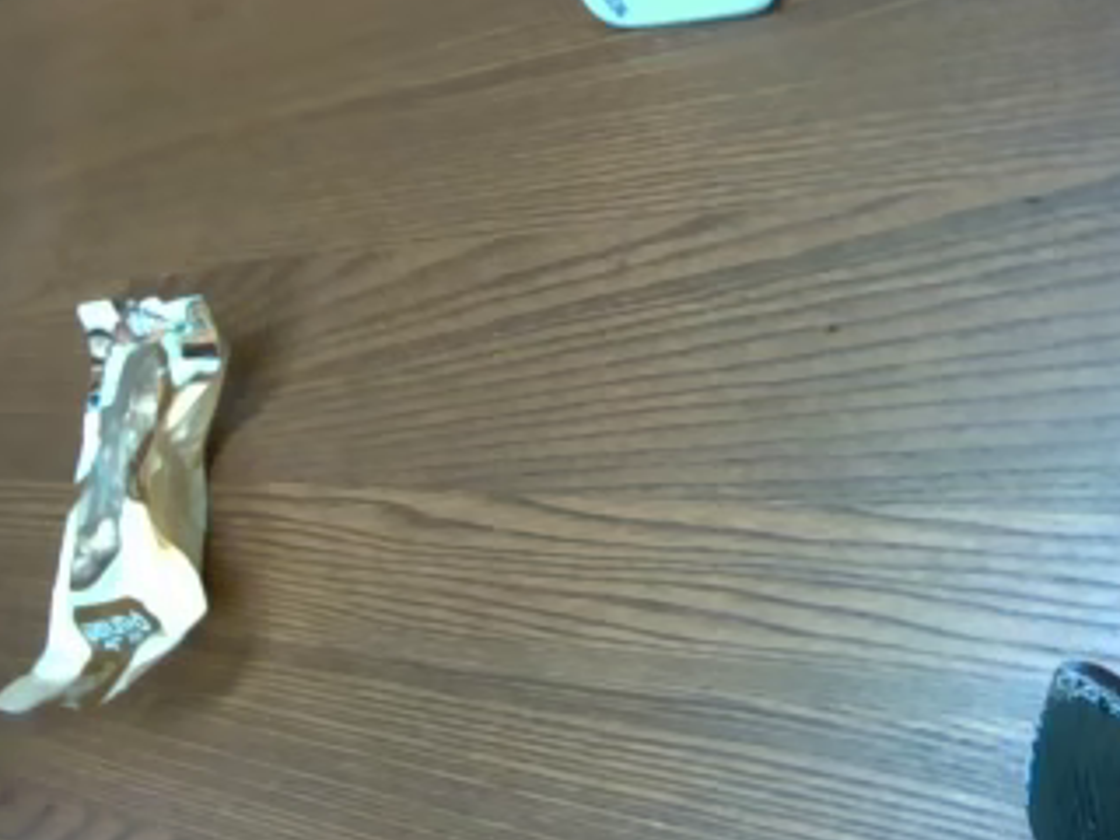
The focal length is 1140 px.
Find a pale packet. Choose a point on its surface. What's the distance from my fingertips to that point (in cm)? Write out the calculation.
Where the fingertips would meet: pixel (480, 725), depth ≈ 9.5 cm
Pale packet: pixel (124, 593), depth ≈ 52.8 cm
Ahead = object depth - fingertip depth = 52.8 - 9.5 = 43.3 cm
Right of the fingertips ≈ -16.7 cm
Down from the fingertips ≈ 9.8 cm
Straight-line distance = sqrt(ahead^2 + right^2 + down^2) = sqrt(43.3^2 + (-16.7)^2 + 9.8^2) = 47.4 cm
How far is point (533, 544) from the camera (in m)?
0.47
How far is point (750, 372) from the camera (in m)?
0.44
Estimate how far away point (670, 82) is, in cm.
50.6
